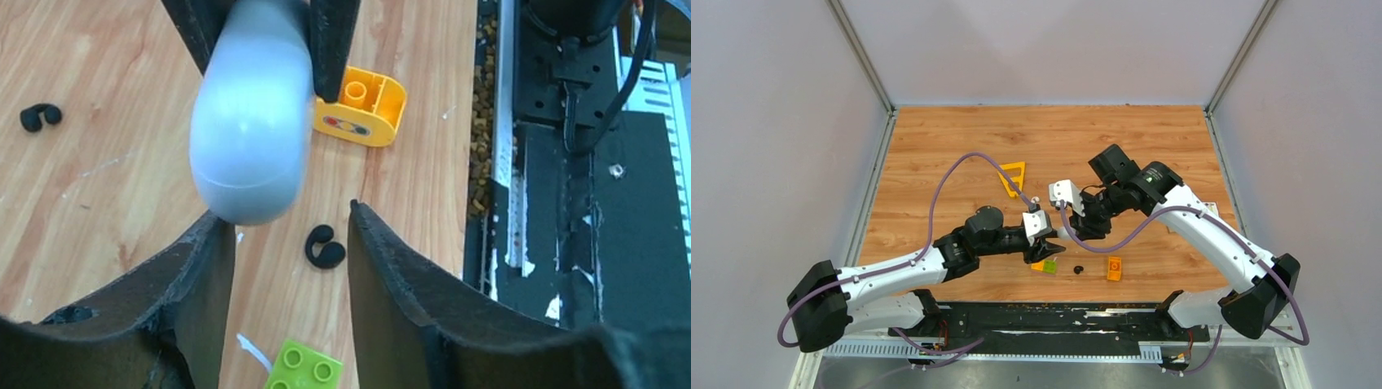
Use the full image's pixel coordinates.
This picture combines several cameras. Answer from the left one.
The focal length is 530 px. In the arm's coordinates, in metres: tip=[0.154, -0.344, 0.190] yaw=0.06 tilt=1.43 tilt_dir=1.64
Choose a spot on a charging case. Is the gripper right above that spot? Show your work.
Charging case: pixel (251, 122)
Where the gripper would land: (291, 212)
Offset right in the picture ~ -0.005 m
Offset up in the picture ~ -0.005 m, ignoring height (the point only appears above the landing spot because of the viewpoint)
Picture right, in the arm's axes = (cos(yaw), sin(yaw)) = (cos(0.06), sin(0.06)) = (0.998, 0.060)
Picture up, in the arm's axes = (-sin(yaw), cos(yaw)) = (-0.060, 0.998)
Move = offset right * picture right + offset up * picture up = -0.005 * (0.998, 0.060) + (-0.005) * (-0.060, 0.998) = (-0.005, -0.005) m
Target = tip + move = (0.154, -0.344) + (-0.005, -0.005) = (0.149, -0.349) m
Distance to move = sqrt((-0.005)**2 + (-0.005)**2) = 0.007 m
Lined up (within 0.02 m)? 0.007 < 0.02, so yes
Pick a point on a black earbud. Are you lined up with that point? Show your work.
Black earbud: pixel (49, 113)
Where the gripper would land: (291, 212)
Offset right in the picture ~ -0.176 m
Offset up in the picture ~ 0.147 m
Picture right, in the arm's axes = (cos(yaw), sin(yaw)) = (cos(0.06), sin(0.06)) = (0.998, 0.060)
Picture up, in the arm's axes = (-sin(yaw), cos(yaw)) = (-0.060, 0.998)
Move = offset right * picture right + offset up * picture up = -0.176 * (0.998, 0.060) + 0.147 * (-0.060, 0.998) = (-0.184, 0.136) m
Target = tip + move = (0.154, -0.344) + (-0.184, 0.136) = (-0.030, -0.208) m
Distance to move = sqrt((-0.184)**2 + 0.136**2) = 0.229 m
Lined up (within 0.02 m)? 0.229 >= 0.02, so no
